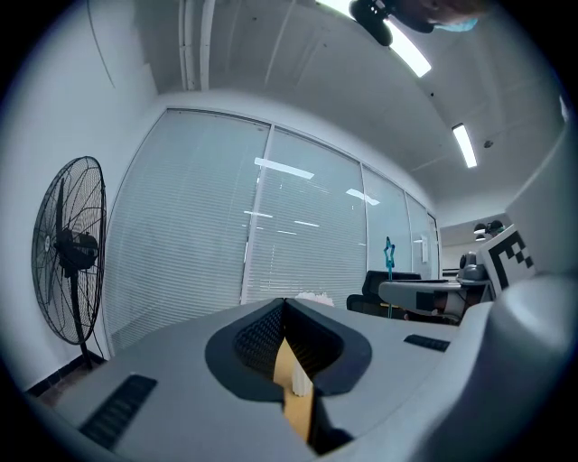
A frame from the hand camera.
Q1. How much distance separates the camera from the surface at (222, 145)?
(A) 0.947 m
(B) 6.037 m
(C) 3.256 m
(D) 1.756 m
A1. A

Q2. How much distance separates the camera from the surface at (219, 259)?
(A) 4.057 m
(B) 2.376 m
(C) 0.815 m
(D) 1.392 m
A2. C

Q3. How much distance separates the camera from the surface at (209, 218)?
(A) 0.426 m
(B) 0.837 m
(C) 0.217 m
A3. B

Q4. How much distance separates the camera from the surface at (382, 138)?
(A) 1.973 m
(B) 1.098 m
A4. A

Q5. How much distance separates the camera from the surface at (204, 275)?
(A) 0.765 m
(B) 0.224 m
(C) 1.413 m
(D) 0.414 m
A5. A

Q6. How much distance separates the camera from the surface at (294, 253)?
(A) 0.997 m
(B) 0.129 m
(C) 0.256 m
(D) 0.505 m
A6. A

